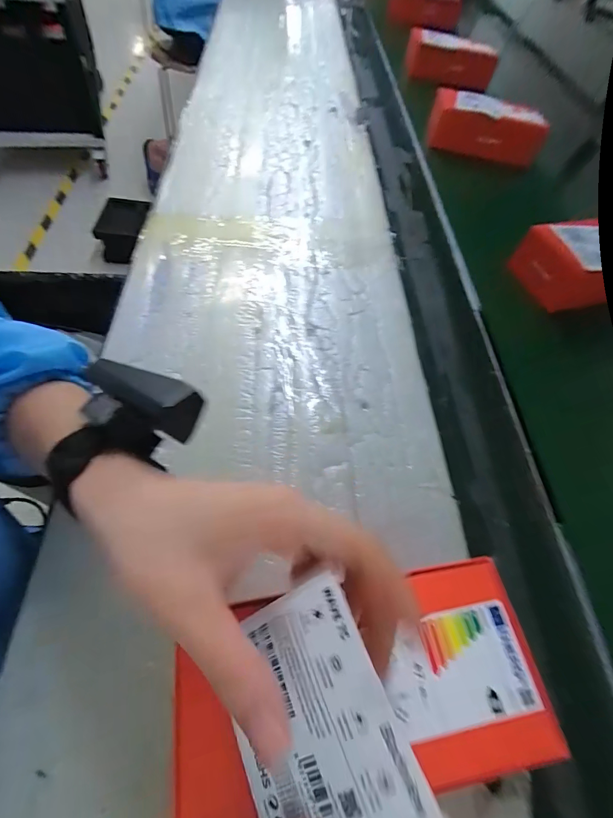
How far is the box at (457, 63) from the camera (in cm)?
78.8
